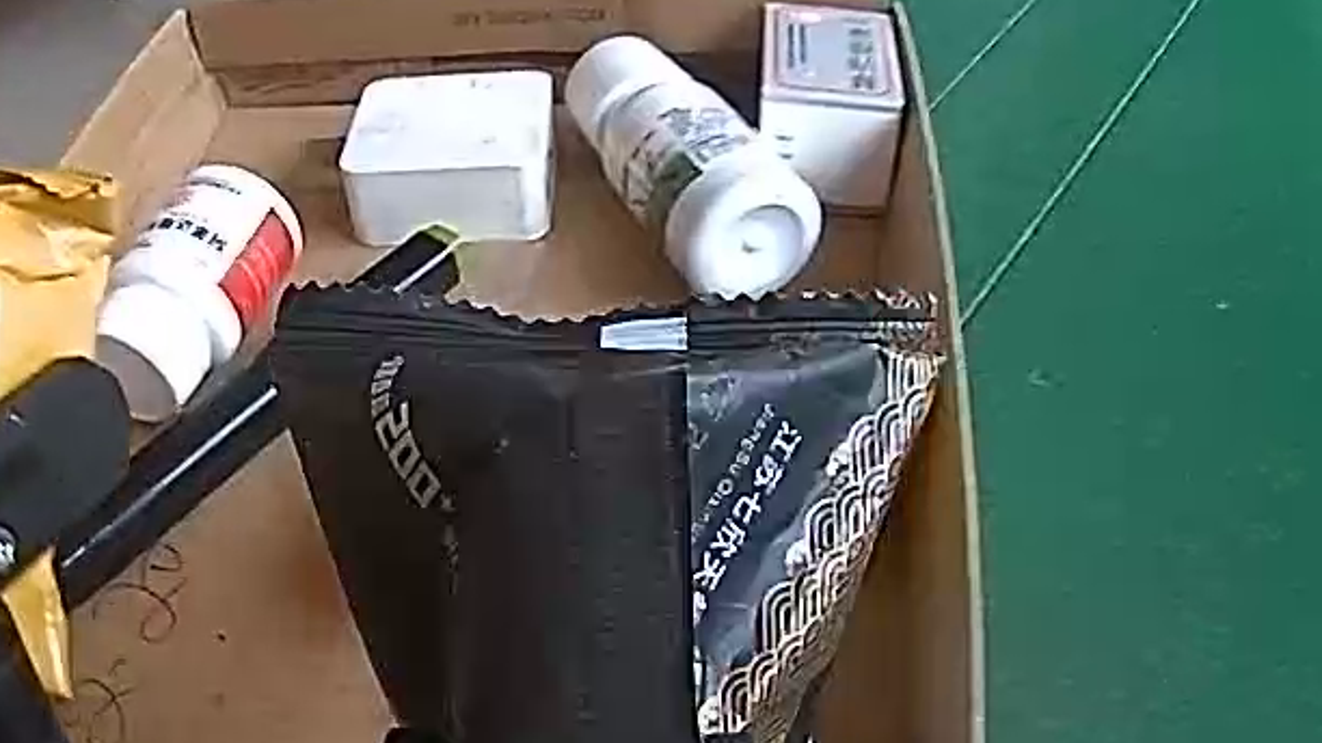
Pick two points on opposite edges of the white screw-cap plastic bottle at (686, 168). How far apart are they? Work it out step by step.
Real size: about 3.3 cm
Edge pixels: (629, 210), (748, 123)
Size in the image = sqrt((748 - 629)^2 + (210 - 123)^2) = 147 px
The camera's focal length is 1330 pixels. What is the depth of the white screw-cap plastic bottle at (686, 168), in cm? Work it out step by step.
Depth = focal length * real size / size in the image = 1330 * 3.3 / 147 = 29.9 cm
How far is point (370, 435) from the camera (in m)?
0.133
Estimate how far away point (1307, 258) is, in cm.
30.2
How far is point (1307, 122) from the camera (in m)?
0.342
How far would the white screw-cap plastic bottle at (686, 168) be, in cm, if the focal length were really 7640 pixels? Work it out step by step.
Depth = focal length * real size / size in the image = 7640 * 3.3 / 147 = 171.5 cm
